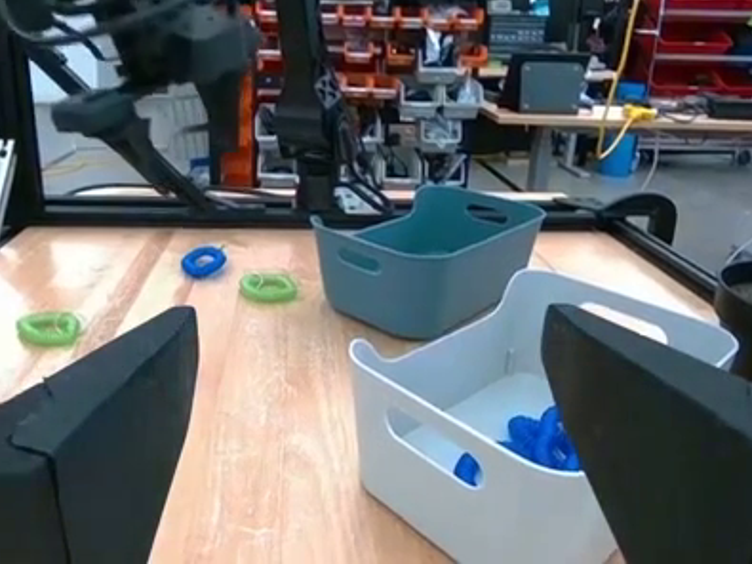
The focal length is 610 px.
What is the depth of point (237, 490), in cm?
33.1
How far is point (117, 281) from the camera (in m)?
0.596
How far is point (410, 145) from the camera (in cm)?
234.1
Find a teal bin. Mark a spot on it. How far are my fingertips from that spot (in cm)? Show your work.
Where the fingertips would meet: pixel (366, 328), depth ≈ 10.9 cm
Teal bin: pixel (415, 271), depth ≈ 46.5 cm
Forward = object depth − fingertip depth = 46.5 − 10.9 = 35.6 cm
Right of the fingertips ≈ 7.3 cm
Down from the fingertips ≈ 1.8 cm
Total distance = √(forward² + right² + down²) = √(35.6² + 7.3² + 1.8²) = 36.4 cm
